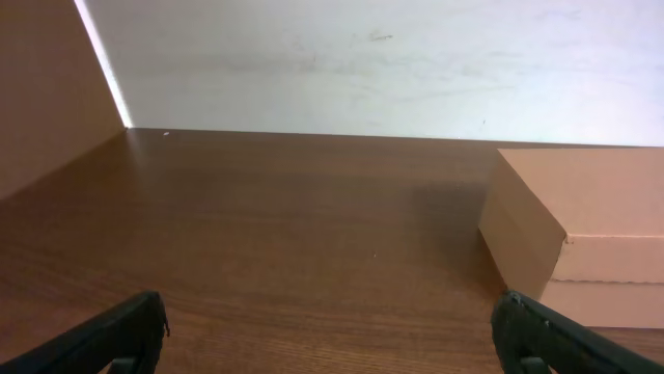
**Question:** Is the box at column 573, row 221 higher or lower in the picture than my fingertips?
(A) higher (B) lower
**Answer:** A

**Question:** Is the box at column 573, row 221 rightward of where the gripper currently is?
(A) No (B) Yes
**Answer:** B

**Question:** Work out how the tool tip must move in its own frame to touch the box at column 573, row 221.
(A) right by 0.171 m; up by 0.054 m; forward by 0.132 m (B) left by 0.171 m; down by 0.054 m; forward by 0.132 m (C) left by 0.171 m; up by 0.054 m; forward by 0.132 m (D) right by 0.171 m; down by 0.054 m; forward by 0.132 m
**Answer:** D

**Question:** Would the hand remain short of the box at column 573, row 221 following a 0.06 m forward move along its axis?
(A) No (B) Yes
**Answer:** B

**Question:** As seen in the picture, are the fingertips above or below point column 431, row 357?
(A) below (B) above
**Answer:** B

